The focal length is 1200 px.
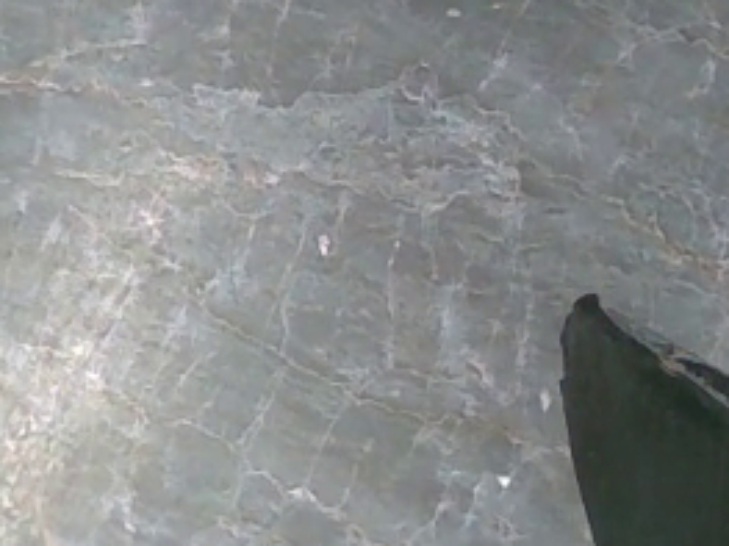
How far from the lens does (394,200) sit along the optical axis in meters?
0.337

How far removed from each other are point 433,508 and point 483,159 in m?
0.096

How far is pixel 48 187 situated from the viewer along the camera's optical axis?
1.150 feet

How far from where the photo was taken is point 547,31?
0.334 m

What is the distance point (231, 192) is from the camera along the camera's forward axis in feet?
1.127

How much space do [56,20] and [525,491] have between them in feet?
0.630

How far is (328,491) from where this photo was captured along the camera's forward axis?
0.336 m

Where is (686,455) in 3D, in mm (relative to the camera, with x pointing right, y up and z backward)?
(29, -16, -114)

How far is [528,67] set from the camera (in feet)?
1.097

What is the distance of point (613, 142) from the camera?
0.331 metres

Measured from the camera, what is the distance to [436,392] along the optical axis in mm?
334

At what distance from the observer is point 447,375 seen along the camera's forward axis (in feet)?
1.095

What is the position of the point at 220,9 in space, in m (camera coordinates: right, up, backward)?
(-0.042, 0.077, -0.346)

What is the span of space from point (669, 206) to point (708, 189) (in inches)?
0.42

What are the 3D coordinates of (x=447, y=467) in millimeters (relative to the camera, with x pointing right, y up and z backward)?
(22, -52, -333)

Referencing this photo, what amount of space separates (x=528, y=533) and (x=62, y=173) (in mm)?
167

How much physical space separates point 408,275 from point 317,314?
0.091ft
